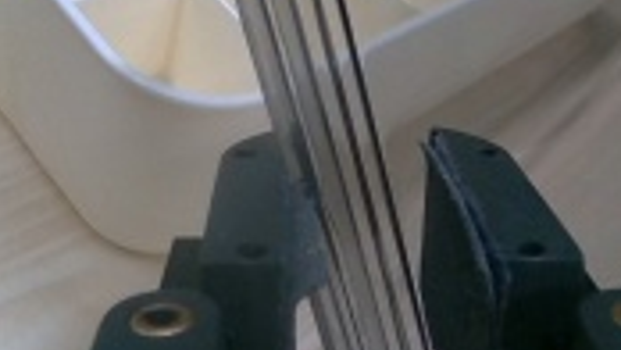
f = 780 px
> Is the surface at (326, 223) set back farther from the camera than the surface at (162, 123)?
nope
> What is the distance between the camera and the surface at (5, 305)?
About 200 mm.
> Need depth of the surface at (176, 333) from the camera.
Close to 70 mm.
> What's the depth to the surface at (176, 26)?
The surface at (176, 26) sits about 235 mm away.
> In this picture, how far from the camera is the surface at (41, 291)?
Maybe 205 mm.
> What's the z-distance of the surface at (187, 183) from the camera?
Depth: 189 mm.
